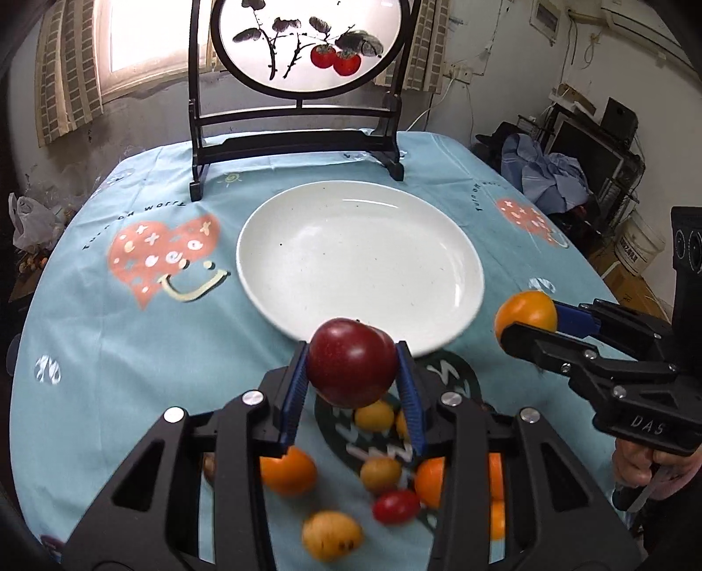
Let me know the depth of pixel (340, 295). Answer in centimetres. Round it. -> 26
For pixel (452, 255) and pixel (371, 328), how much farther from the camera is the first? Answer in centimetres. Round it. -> 20
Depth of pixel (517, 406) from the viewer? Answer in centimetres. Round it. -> 20
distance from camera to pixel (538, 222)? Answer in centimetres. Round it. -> 42
